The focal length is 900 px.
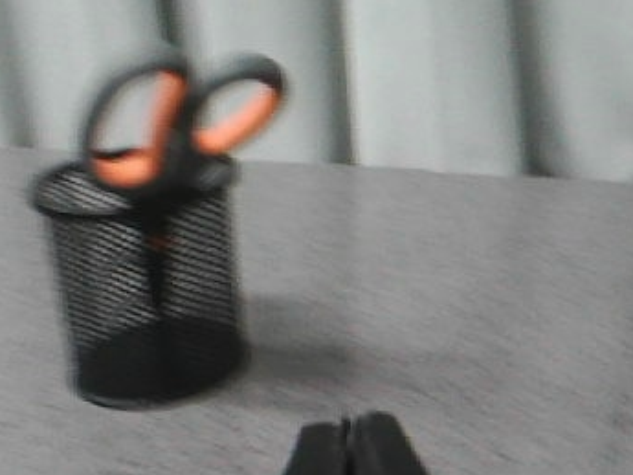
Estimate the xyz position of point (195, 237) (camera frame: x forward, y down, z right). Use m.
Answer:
(0.374, 0.000, -0.050)

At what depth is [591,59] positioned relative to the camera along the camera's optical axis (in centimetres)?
64.0

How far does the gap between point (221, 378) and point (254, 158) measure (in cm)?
35.4

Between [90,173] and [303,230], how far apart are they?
0.244m

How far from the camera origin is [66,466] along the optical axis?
363 millimetres

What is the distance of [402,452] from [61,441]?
12.13 inches

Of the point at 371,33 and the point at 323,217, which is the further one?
the point at 371,33

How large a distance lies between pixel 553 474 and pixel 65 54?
1.922 feet

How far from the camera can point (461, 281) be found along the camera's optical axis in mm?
491

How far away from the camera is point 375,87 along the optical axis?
67.6cm

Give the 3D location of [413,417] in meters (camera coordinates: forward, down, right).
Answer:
(0.375, 0.075, 0.041)

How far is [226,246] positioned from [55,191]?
82 millimetres

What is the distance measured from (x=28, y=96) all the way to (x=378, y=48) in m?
0.342

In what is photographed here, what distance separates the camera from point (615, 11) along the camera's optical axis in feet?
2.028

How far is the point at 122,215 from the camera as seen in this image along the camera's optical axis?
355 mm

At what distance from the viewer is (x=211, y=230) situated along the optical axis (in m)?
0.381

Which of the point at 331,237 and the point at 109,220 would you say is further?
the point at 331,237

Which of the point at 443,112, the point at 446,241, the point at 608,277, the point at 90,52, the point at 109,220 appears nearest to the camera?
the point at 109,220

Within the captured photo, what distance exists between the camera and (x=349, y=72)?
0.697m

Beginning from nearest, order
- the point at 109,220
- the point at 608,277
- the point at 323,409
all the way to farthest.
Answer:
the point at 109,220 → the point at 323,409 → the point at 608,277

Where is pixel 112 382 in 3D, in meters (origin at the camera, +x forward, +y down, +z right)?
(0.391, 0.062, -0.087)

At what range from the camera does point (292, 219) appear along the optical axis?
593 mm

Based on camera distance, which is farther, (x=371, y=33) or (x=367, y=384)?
(x=371, y=33)
